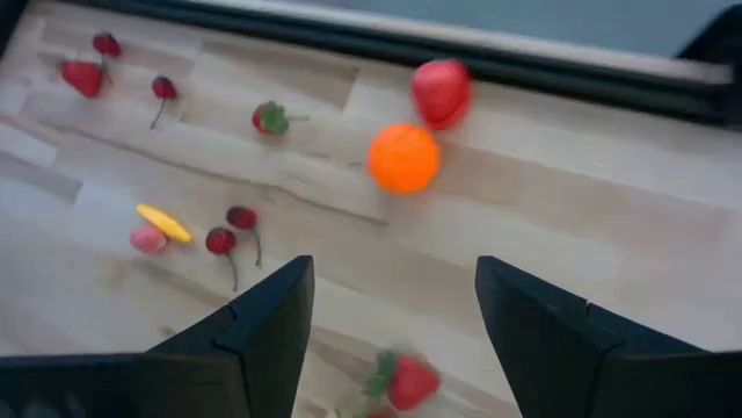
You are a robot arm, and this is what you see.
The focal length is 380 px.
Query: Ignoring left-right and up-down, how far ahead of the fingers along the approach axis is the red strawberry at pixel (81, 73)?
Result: About 12.0 in
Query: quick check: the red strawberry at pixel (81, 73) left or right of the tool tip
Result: Left
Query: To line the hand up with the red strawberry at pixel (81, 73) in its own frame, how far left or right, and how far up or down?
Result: Left: 11.9 in, up: 1.9 in
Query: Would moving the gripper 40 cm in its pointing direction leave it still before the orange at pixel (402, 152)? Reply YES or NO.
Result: NO
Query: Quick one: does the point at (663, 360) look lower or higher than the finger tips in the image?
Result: Lower
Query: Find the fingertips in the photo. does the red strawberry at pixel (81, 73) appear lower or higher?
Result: Higher
